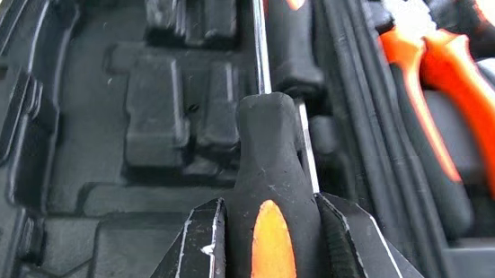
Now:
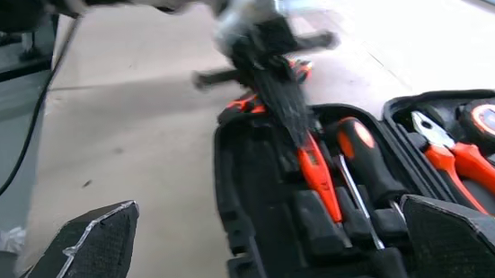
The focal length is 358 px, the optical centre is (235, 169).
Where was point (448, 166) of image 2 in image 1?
[409, 61]
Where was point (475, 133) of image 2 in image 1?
[470, 20]
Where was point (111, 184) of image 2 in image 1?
out of view
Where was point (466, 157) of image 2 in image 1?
[443, 54]
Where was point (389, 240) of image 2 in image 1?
hidden
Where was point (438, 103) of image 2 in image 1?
out of view
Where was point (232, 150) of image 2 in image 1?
out of view
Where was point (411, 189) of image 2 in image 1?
[332, 86]
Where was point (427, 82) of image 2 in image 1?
out of view
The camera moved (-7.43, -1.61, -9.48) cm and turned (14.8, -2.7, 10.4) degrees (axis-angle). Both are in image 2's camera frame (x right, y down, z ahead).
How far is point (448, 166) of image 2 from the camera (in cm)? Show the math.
Same point in image 1: (409, 61)
Lens distortion: small
Corrected for the turn = (409, 61) rotated by (-14.8, 2.7, -10.4) degrees = (407, 125)
Parallax in x = 407 - 448 = -41 px
Pixels from centre = 407 - 235 = 172 px
Depth = (focal length * move right - pixels from centre * move ahead) / parallax = (358 * (-7.43) - 172 * (-9.48)) / (-41) = (-2659.94 - (-1630.56)) / (-41) = -1029.38 / (-41) = 25.1 cm
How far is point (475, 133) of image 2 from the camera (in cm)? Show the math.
Same point in image 1: (470, 20)
Lens distortion: small
Corrected for the turn = (470, 20) rotated by (-14.8, 2.7, -10.4) degrees = (452, 79)
Parallax in y = 79 - 133 = -54 px
Pixels from centre = 79 - 169 = -90 px
Depth = (focal length * move down - pixels from centre * move ahead) / parallax = (358 * (-1.61) - (-90) * (-9.48)) / (-54) = (-576.38 - 853.2) / (-54) = -1429.58 / (-54) = 26.5 cm
